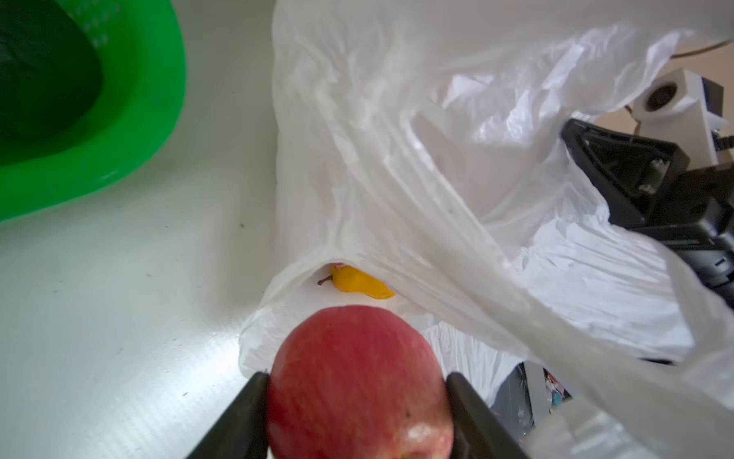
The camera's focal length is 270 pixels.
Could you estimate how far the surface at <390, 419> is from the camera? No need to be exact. 66mm
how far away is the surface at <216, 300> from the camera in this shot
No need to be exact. 220mm
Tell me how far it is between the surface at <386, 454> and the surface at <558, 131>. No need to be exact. 231mm
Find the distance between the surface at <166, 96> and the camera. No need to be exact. 124mm
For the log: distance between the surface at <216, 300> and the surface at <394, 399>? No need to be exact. 201mm
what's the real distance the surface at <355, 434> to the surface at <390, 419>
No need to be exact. 9mm
